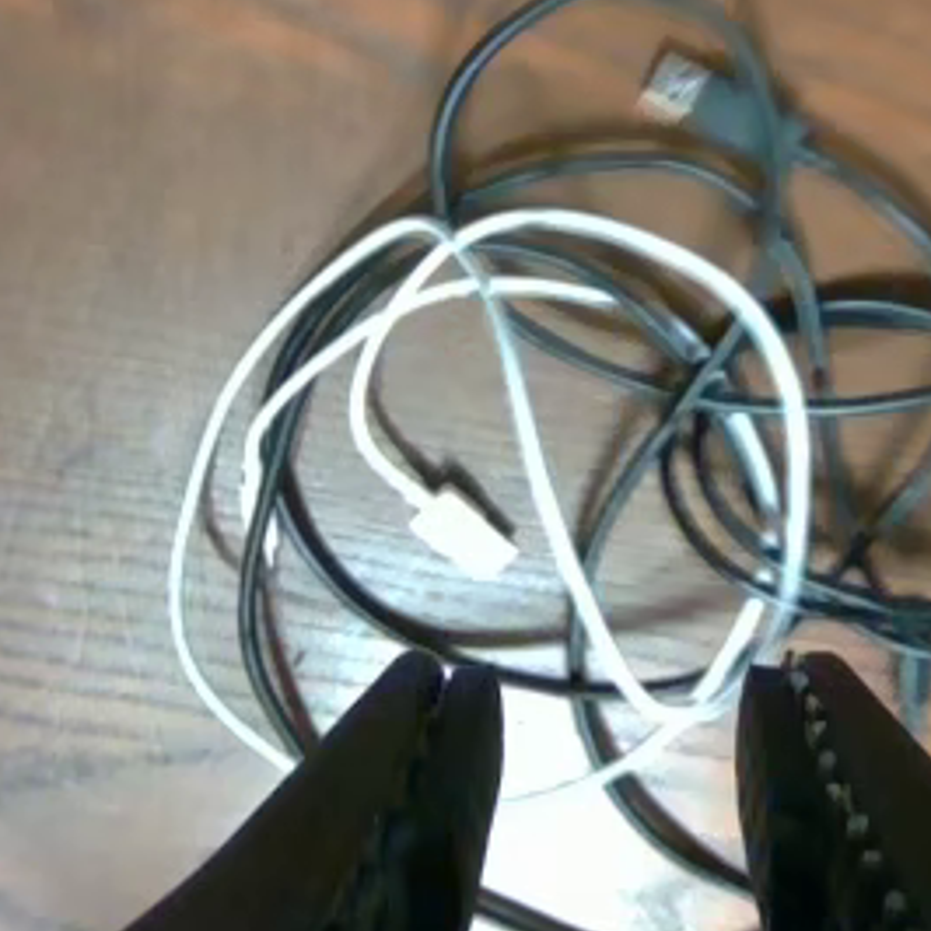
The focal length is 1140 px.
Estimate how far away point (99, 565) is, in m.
0.289
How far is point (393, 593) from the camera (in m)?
0.302
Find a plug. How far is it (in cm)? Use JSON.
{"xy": [453, 526], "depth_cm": 29.7}
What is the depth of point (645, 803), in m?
0.322
